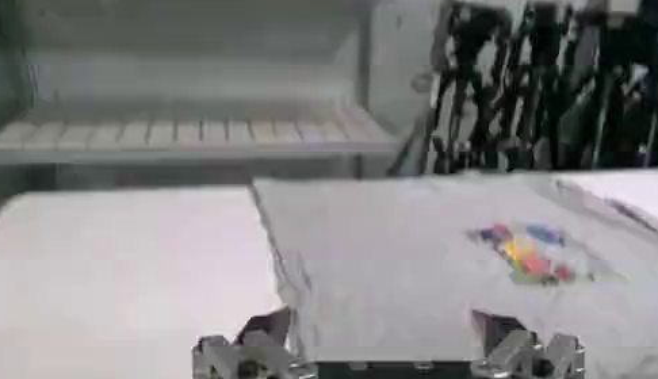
closest between the spot at pixel (601, 194) and the spot at pixel (251, 111) = The spot at pixel (601, 194)
the spot at pixel (409, 264) observed depth = 52.2 cm
the spot at pixel (601, 194) to the spot at pixel (409, 264) dist = 46.3 cm
farther of the spot at pixel (129, 186) and the spot at pixel (645, 322) = The spot at pixel (129, 186)
the spot at pixel (289, 27) depth value = 133.5 cm
distance from the spot at pixel (437, 329) to the spot at pixel (251, 111) = 98.6 cm
